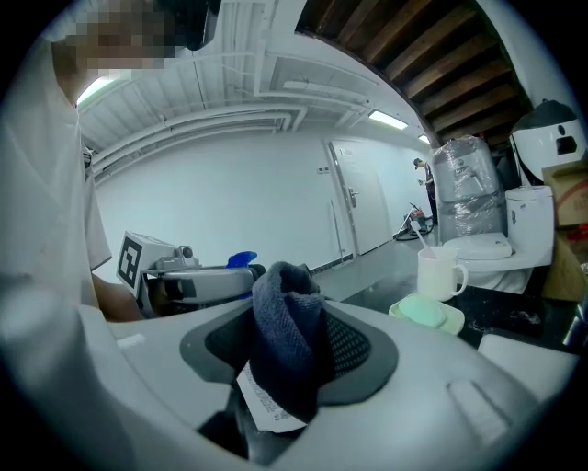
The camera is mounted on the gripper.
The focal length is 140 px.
(1) How far into the scene is the blue pump at (242, 259), counting from the camera, in meters? Digits only.
Solution: 0.15
(2) Let me know the depth of the spot at (218, 207). Report lengths in meters. Digits only.
Solution: 1.66
(3) How much distance separates the camera from the spot at (246, 126), in meters? Digits only.
Solution: 1.64
(4) What's the spatial distance between the dark blue-grey cloth at (287, 342) and the spot at (185, 287), in meters? Digits only.
Solution: 0.11
(5) whether the dark blue-grey cloth at (287, 342) is farther from the viewer than the spot at (320, 117)
Solution: No.
(6) How far away does the spot at (343, 282) sit from the point where this was shot, in meters? Digits only.
Solution: 1.50
